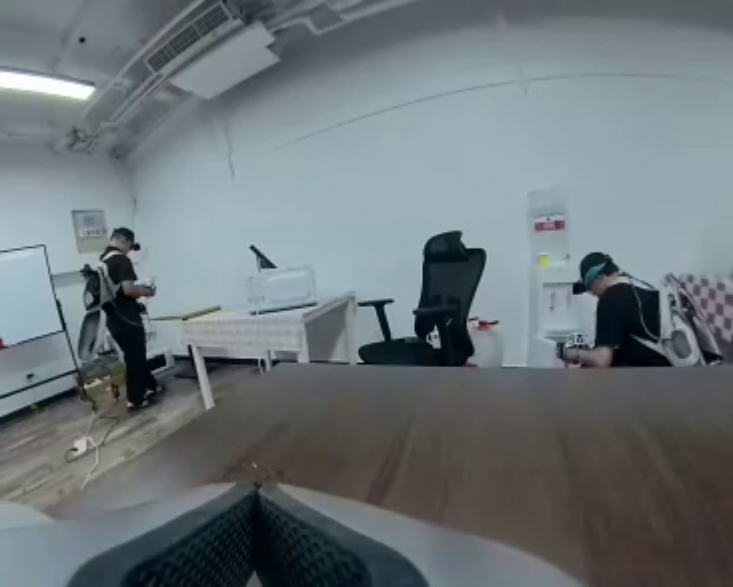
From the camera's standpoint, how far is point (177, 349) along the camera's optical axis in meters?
3.33

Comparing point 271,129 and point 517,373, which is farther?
point 271,129

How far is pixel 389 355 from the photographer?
5.914 ft

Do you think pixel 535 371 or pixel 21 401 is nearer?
pixel 535 371

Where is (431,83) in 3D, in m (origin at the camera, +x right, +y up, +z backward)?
(0.586, 1.610, -2.256)

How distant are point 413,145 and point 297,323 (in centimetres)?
167.5

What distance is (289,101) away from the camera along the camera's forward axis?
8.380ft

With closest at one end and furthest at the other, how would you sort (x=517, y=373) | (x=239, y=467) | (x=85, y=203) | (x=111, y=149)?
1. (x=239, y=467)
2. (x=517, y=373)
3. (x=85, y=203)
4. (x=111, y=149)

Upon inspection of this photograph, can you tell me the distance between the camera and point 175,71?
2.01 meters

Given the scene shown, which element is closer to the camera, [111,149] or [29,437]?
[29,437]

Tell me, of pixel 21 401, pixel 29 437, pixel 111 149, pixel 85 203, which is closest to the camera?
pixel 29 437

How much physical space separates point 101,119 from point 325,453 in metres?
4.10

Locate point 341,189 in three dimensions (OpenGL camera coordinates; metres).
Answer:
(-0.182, 0.879, -2.566)

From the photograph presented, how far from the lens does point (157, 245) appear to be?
3.19 m

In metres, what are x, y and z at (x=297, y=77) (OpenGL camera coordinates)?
(-0.492, 2.001, -2.506)

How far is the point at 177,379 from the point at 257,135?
2692mm

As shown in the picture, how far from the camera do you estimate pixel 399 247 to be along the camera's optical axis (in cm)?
251.0

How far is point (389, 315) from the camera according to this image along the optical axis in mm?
2613

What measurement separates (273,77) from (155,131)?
5.625 feet

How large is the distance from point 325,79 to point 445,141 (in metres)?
1.16

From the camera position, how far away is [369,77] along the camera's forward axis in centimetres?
236.4

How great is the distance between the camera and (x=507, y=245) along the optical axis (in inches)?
90.28

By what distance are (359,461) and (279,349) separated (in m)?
1.43
